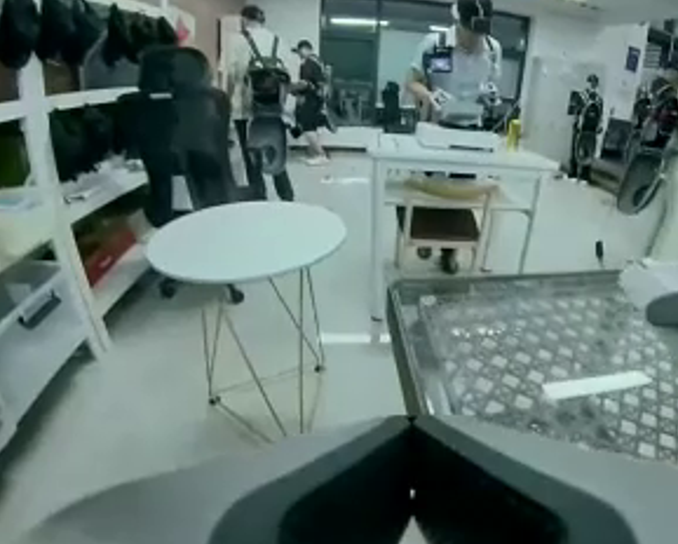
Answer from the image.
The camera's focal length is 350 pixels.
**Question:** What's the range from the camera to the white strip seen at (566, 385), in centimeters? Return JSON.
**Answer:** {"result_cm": 44.8}

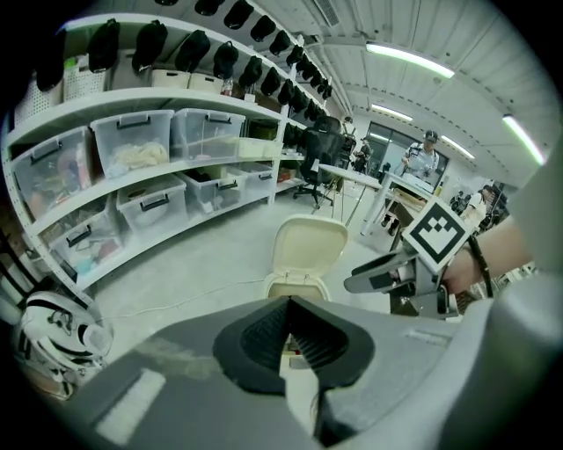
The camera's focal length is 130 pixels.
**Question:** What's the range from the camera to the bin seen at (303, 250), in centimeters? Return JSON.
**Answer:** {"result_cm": 35.5}

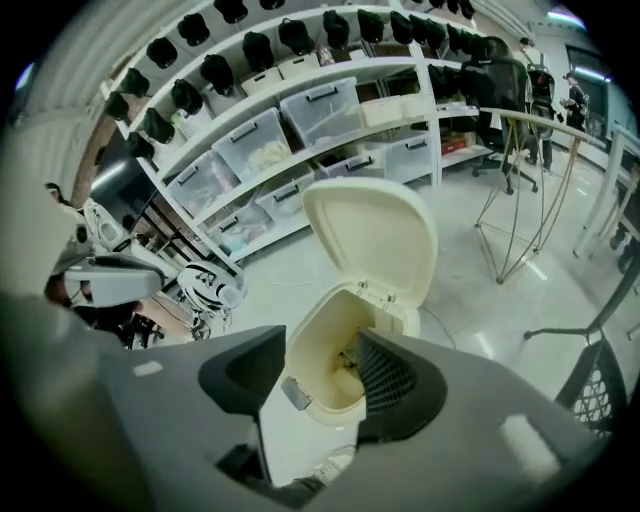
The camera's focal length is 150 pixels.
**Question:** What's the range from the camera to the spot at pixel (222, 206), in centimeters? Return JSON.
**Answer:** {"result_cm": 89.0}

